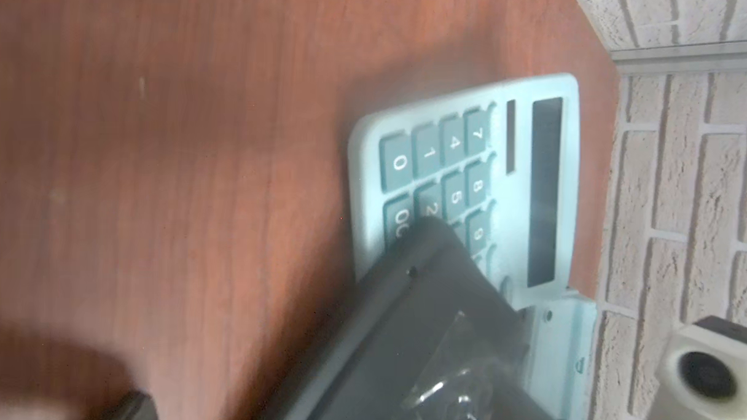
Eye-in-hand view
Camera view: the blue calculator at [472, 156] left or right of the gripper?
Should be right.
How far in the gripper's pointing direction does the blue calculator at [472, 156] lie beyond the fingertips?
About 10.5 centimeters, forward only.
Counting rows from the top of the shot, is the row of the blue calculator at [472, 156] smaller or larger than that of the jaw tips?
The row number is smaller for the blue calculator at [472, 156].
